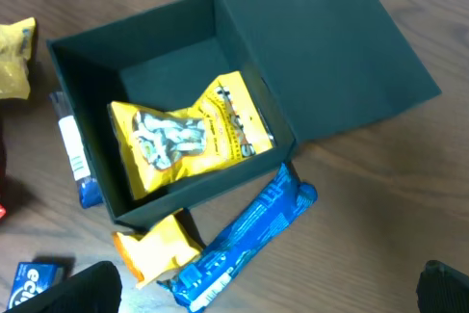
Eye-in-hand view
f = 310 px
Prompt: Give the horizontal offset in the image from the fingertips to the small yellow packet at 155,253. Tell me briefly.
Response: From here, 10.8 cm left.

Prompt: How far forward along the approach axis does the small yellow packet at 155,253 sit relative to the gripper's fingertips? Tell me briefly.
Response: Approximately 17.1 cm.

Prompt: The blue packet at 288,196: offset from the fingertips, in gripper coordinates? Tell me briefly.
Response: Shift 2.2 cm right, 8.4 cm down and 20.7 cm forward.

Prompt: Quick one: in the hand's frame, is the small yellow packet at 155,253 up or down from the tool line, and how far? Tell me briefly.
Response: Go 12.8 cm down.

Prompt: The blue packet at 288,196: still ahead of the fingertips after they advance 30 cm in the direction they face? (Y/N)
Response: N

